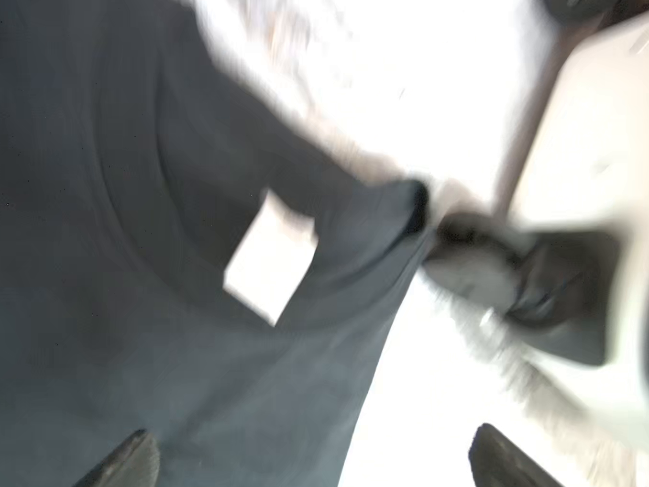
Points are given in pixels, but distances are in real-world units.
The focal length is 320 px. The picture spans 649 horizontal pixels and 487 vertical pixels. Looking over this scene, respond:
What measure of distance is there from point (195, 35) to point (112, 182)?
0.066 m

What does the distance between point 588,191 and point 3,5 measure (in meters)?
0.305

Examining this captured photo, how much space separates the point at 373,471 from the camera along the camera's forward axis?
214 millimetres

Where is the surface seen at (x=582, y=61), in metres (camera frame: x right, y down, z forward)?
(0.210, -0.138, 0.279)

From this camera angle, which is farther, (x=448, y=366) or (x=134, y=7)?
(x=448, y=366)

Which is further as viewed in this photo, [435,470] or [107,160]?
[435,470]

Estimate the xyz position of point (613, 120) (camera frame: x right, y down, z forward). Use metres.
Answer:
(0.200, -0.079, 0.235)

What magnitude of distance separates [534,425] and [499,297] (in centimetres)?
20.6

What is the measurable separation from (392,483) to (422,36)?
294mm

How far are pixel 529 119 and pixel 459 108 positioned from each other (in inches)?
3.76

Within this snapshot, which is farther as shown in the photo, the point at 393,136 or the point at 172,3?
the point at 393,136

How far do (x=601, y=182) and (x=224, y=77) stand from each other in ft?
0.794

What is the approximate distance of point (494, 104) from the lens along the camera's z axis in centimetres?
27.6

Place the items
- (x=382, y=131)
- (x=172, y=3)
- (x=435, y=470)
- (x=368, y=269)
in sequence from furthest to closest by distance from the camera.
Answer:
(x=435, y=470)
(x=382, y=131)
(x=368, y=269)
(x=172, y=3)

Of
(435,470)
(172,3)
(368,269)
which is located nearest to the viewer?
(172,3)

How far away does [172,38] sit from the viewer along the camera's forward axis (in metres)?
0.127

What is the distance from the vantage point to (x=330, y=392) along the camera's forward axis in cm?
17.5

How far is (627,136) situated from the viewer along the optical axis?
22.3cm

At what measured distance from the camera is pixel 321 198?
16.1 cm

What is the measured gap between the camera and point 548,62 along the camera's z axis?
1.040 ft

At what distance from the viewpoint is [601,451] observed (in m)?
0.403

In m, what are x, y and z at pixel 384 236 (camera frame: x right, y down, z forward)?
(0.033, -0.003, 0.185)

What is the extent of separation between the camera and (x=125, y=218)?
0.381 feet
